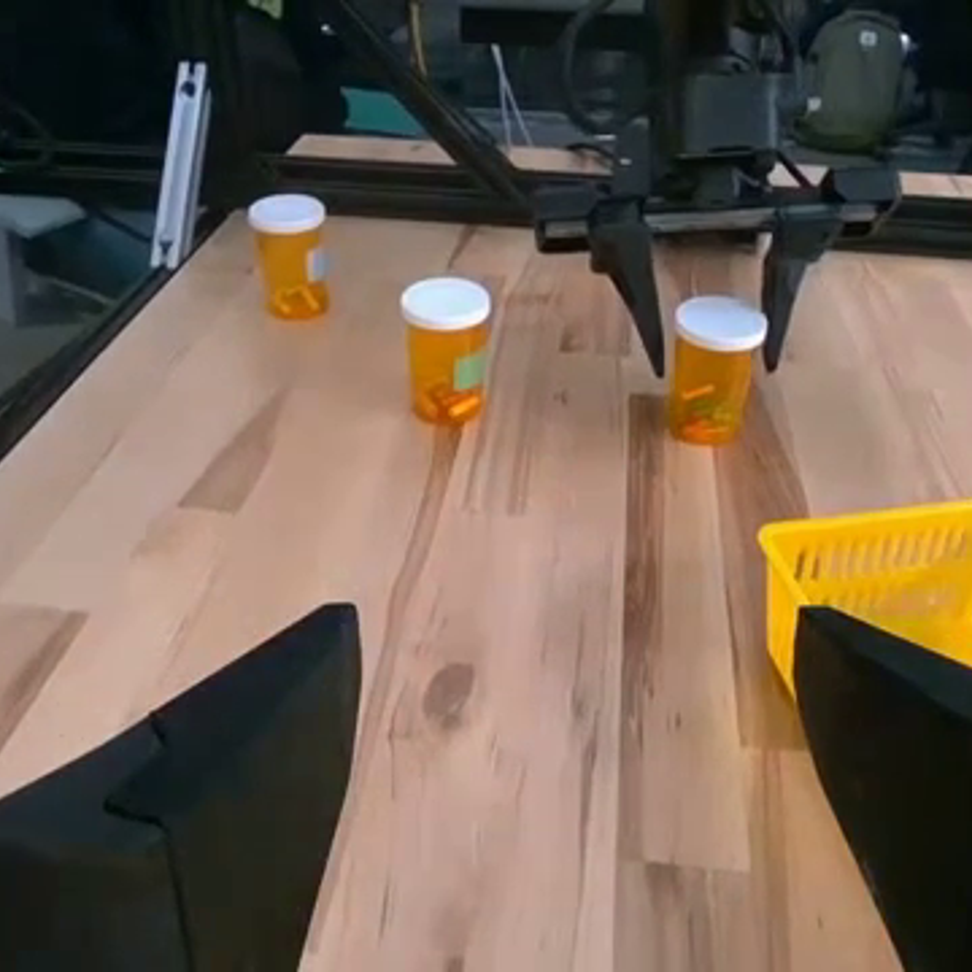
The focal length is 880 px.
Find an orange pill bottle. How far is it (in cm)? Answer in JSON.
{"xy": [722, 325], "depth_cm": 43.2}
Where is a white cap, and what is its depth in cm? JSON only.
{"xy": [446, 301], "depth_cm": 44.5}
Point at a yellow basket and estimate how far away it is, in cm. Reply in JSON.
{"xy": [957, 576], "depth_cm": 35.1}
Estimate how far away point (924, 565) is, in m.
0.345
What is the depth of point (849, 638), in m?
0.094
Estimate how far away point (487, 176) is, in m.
0.673
